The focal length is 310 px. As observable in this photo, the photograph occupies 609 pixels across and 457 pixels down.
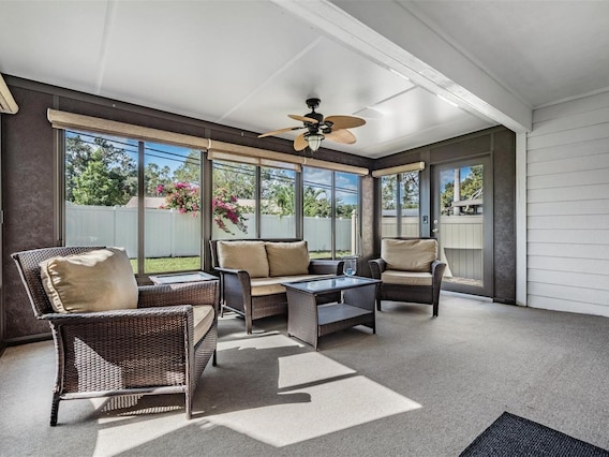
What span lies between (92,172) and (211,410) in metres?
2.94

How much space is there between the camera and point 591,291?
3669 mm

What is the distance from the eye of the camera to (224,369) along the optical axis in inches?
91.2

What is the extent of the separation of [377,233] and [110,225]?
175 inches

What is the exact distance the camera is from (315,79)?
3.07m

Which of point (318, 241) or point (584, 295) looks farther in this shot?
point (318, 241)

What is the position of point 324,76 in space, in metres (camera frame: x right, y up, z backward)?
(0.19, 1.46, -3.01)

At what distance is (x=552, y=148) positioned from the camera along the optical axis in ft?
13.0

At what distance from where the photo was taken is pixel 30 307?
3.00 metres

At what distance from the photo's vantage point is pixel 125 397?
1.94 m

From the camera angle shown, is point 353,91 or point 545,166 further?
point 545,166

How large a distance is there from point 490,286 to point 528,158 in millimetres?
1854

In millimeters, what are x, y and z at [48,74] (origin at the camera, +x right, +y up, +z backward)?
(-2386, 1435, -2952)

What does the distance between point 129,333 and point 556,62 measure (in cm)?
423

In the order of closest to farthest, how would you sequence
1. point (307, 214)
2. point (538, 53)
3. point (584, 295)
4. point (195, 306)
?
point (195, 306) → point (538, 53) → point (584, 295) → point (307, 214)

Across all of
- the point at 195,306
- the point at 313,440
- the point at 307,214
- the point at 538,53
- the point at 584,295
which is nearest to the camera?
the point at 313,440

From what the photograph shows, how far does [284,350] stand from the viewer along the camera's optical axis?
8.85 feet

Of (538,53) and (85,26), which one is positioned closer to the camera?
(85,26)

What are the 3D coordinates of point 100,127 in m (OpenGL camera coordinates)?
(-2.17, 1.08, -3.36)

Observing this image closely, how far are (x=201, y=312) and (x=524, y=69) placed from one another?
149 inches

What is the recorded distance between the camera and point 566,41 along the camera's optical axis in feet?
8.67

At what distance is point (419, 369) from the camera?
2.27 meters

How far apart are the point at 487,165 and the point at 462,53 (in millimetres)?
2278
